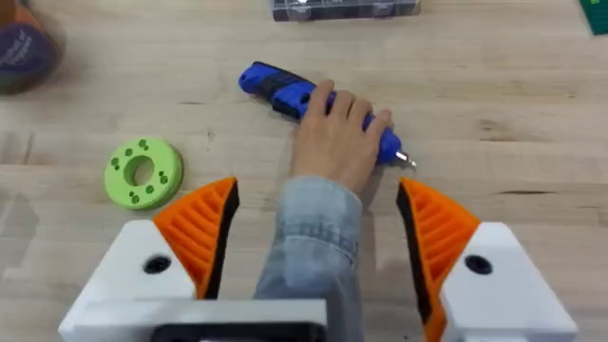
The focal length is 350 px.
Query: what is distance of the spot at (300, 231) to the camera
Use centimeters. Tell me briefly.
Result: The camera sees the spot at (300, 231) at a depth of 26.0 cm.
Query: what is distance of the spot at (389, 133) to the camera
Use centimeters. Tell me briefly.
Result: The camera sees the spot at (389, 133) at a depth of 37.1 cm.
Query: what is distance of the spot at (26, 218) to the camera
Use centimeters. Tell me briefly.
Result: The camera sees the spot at (26, 218) at a depth of 42.5 cm.
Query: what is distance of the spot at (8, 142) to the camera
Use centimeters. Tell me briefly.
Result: The camera sees the spot at (8, 142) at a depth of 43.1 cm.
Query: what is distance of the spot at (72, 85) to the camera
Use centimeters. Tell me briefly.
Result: The camera sees the spot at (72, 85) at a depth of 43.2 cm.
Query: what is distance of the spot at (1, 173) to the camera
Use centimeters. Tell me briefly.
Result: The camera sees the spot at (1, 173) at a depth of 42.9 cm.
